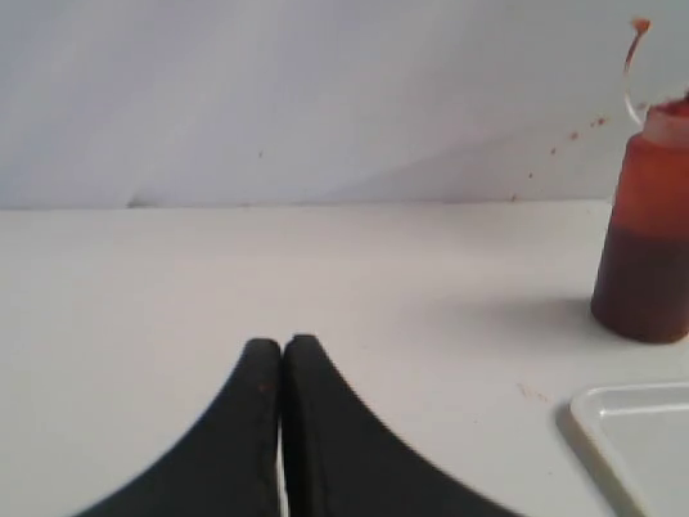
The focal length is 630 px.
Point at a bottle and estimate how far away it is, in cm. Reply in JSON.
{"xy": [643, 256], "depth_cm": 45.1}
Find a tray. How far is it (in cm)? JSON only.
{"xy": [638, 446], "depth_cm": 37.5}
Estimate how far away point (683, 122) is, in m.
0.414
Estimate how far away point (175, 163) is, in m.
0.686
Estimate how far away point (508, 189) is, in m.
0.703
